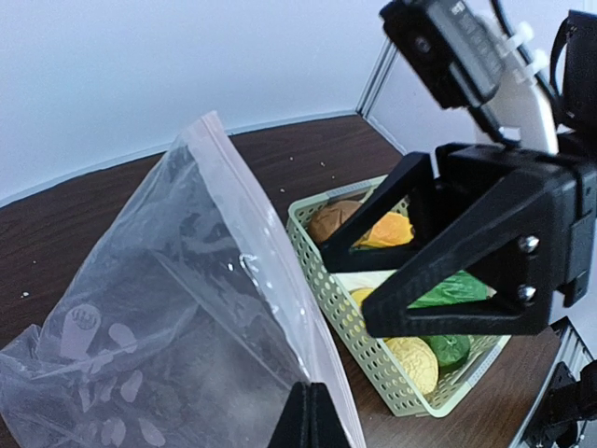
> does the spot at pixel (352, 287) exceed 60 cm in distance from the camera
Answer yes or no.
No.
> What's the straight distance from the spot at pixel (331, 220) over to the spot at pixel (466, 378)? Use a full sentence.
The spot at pixel (331, 220) and the spot at pixel (466, 378) sit about 24.6 cm from each other.
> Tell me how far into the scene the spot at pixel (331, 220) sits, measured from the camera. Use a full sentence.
The spot at pixel (331, 220) appears at a camera distance of 37.5 cm.
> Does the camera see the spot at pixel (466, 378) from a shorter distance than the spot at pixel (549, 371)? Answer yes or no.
Yes.
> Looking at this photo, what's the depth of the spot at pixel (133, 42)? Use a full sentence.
The distance between the lens and the spot at pixel (133, 42) is 34.0 cm.
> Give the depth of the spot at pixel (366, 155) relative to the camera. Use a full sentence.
The spot at pixel (366, 155) is at a depth of 62.7 cm.
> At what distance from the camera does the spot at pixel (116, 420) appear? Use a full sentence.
The spot at pixel (116, 420) has a depth from the camera of 22.5 cm.
